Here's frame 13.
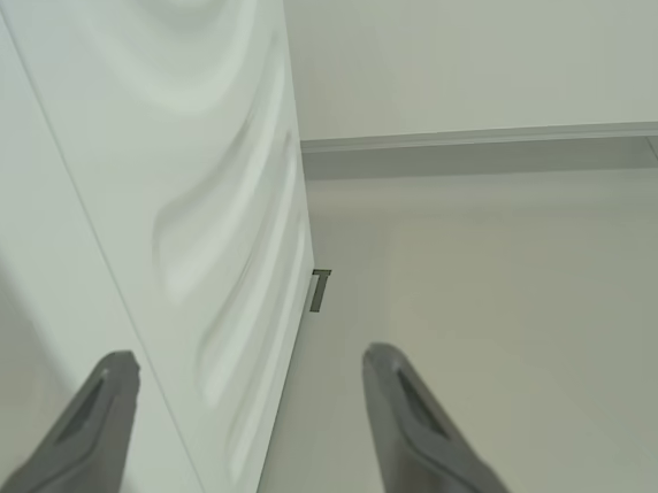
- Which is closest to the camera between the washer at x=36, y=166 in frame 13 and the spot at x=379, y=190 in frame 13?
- The washer at x=36, y=166 in frame 13.
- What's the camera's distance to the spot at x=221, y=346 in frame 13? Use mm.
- 392 mm.
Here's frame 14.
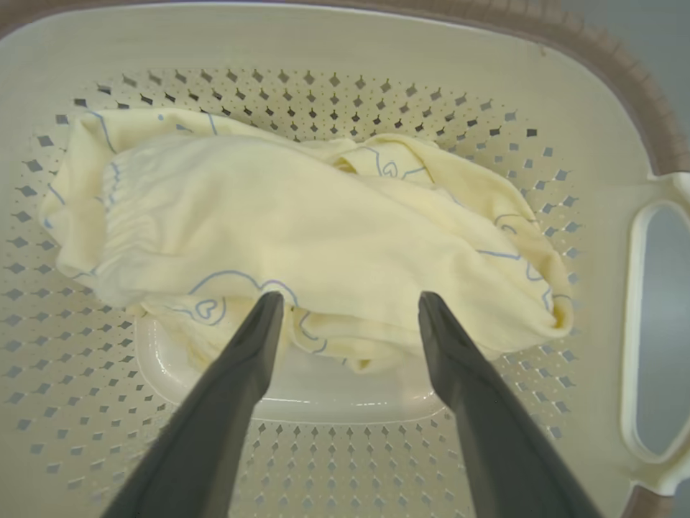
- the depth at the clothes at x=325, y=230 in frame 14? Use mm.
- 154 mm.
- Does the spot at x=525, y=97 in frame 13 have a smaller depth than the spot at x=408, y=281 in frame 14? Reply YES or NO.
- NO.
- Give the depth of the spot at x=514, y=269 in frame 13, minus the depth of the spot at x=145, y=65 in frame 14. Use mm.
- 557 mm.
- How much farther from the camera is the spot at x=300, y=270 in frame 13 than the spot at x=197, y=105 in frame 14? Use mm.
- 455 mm.
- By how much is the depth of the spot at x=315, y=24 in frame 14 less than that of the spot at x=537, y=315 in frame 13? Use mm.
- 513 mm.
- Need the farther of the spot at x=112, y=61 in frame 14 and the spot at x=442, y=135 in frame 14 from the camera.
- The spot at x=442, y=135 in frame 14.
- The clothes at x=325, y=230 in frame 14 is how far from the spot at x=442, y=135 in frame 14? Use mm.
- 83 mm.
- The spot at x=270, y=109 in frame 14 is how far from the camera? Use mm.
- 173 mm.
